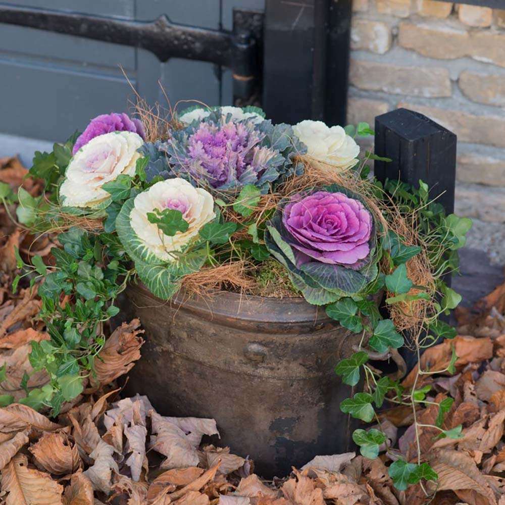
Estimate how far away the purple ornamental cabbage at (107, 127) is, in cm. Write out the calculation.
Edge pixels: (73, 146), (144, 132)
Physical size ≈ 11.0 cm
Size in the image = √((144 - 73)² + (146 - 132)²) = 72 px
Focal length ≈ 1800 px
Depth = focal length · physical size / size in the image = 1800 · 11.0 / 72 = 275.0 cm
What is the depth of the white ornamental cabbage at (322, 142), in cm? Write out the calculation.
Edge pixels: (292, 129), (359, 151)
Physical size ≈ 10.3 cm
Size in the image = √((359 - 292)² + (151 - 129)²) = 71 px
Depth = focal length · physical size / size in the image = 1800 · 10.3 / 71 = 261.1 cm
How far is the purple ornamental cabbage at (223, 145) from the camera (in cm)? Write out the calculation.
Edge pixels: (160, 143), (294, 158)
Physical size ≈ 19.2 cm
Size in the image = √((294 - 160)² + (158 - 143)²) = 135 px
Depth = focal length · physical size / size in the image = 1800 · 19.2 / 135 = 256.0 cm
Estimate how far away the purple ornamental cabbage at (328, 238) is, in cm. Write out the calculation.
Edge pixels: (323, 187), (323, 305)
Physical size ≈ 16.4 cm
Size in the image = 305 - 187 = 118 px
Depth = focal length · physical size / size in the image = 1800 · 16.4 / 118 = 250.2 cm
